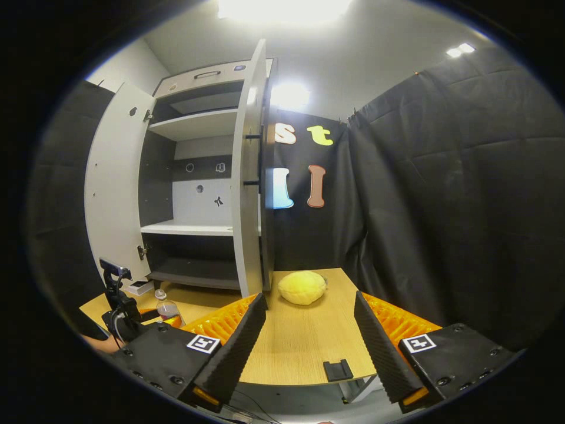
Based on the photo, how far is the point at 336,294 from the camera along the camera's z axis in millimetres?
769

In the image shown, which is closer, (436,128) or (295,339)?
(295,339)

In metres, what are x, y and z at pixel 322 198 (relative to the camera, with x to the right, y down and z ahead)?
(0.271, -0.107, 1.244)

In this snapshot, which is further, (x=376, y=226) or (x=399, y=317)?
(x=376, y=226)

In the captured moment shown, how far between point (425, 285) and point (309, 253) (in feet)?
2.471

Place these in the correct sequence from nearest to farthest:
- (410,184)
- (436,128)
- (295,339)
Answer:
(295,339)
(436,128)
(410,184)

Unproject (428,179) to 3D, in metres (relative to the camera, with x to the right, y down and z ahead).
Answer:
(0.690, -0.186, 0.684)

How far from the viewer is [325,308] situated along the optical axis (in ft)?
2.161

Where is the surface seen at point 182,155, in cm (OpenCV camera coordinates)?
(-51.4, -31.9, 81.5)

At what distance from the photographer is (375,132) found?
1.081m

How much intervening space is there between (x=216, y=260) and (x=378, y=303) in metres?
0.784

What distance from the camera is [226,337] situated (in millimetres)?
83

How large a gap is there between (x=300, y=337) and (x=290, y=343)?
0.144 feet

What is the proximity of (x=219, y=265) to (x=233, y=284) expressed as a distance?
0.180 metres

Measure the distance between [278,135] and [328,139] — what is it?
0.432 meters

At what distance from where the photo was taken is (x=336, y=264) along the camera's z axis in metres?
1.242

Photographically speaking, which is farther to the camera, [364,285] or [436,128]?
[364,285]

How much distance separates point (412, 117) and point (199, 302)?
1451 millimetres

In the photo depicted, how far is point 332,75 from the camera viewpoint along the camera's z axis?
1.392m

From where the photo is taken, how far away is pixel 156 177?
68.3cm

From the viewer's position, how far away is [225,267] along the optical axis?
0.720m

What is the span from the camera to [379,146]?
1.049 m

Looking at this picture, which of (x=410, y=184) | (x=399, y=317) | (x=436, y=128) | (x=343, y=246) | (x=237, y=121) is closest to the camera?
(x=399, y=317)
